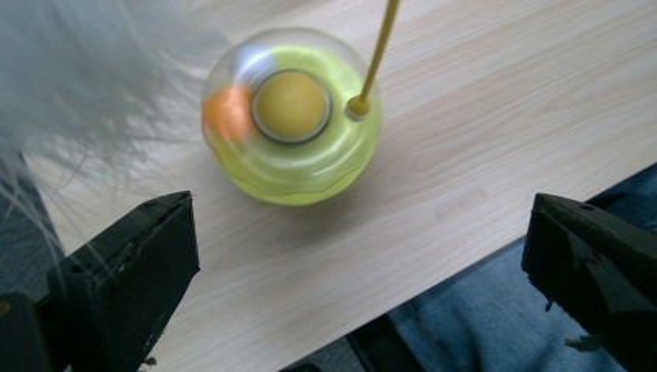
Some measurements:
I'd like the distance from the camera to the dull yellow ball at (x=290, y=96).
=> 15.3 centimetres
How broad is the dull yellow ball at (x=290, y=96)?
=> 3.3 centimetres
